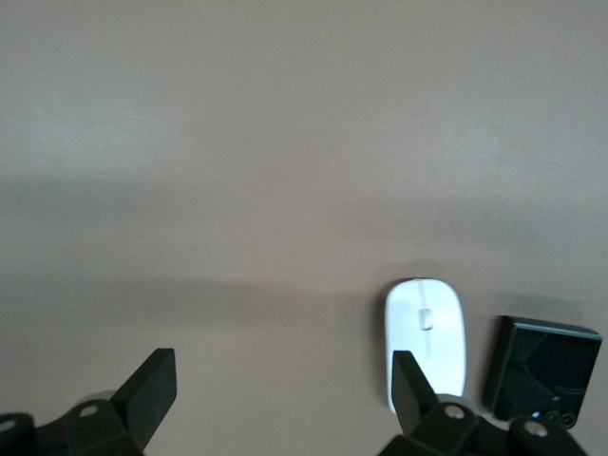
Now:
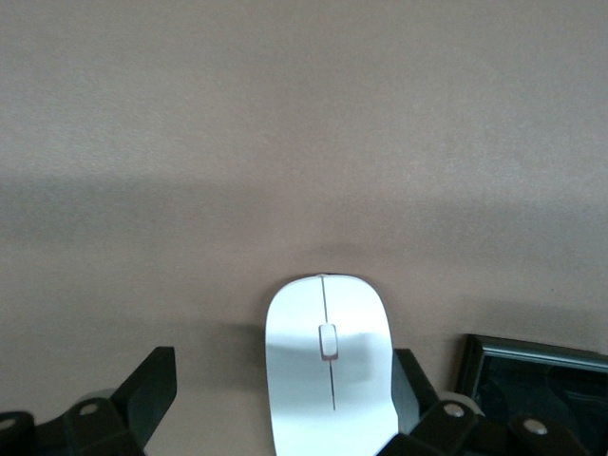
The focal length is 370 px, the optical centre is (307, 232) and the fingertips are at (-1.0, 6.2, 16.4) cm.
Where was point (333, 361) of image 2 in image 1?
[427, 331]
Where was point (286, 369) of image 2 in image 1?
[399, 336]
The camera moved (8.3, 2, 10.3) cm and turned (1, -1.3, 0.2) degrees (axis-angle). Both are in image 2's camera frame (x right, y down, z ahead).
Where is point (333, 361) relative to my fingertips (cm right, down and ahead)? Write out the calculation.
In image 1: (427, 331)
Lens distortion: small
Corrected for the turn = (427, 331) rotated by (-1, 1.3, -0.2) degrees = (437, 338)
Parallax in x = 437 - 333 = 104 px
Pixels from centre = 437 - 307 = 130 px
Depth = (focal length · move right - pixels from centre · move ahead) / parallax = (370 · 8.3 - 130 · 10.3) / 104 = (3071 - 1339) / 104 = 1732 / 104 = 16.7 cm
Right of the camera = (x - centre x) · depth / focal length = (333 - 307) · 16.7 / 370 = 1.2 cm
Down from the camera = (y - centre y) · depth / focal length = (361 - 232) · 16.7 / 370 = 5.8 cm
Offset = (right, down, depth) - fingertips = (1.2, 5.8, 16.7) - (-1.0, 6.2, 16.4) = (2.2, -0.4, 0.3) cm
Between the fingers? maybe
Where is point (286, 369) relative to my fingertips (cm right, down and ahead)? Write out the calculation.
In image 1: (399, 336)
Lens distortion: small
Corrected for the turn = (399, 336) rotated by (-1, 1.3, -0.2) degrees = (409, 343)
Parallax in x = 409 - 286 = 123 px
Pixels from centre = 409 - 307 = 102 px
Depth = (focal length · move right - pixels from centre · move ahead) / parallax = (370 · 8.3 - 102 · 10.3) / 123 = (3071 - 1050.6) / 123 = 2020.4 / 123 = 16.4 cm
Right of the camera = (x - centre x) · depth / focal length = (286 - 307) · 16.4 / 370 = -0.9 cm
Down from the camera = (y - centre y) · depth / focal length = (369 - 232) · 16.4 / 370 = 6.1 cm
Offset = (right, down, depth) - fingertips = (-0.9, 6.1, 16.4) - (-1.0, 6.2, 16.4) = (0.1, -0.1, 0.0) cm
Between the fingers? yes
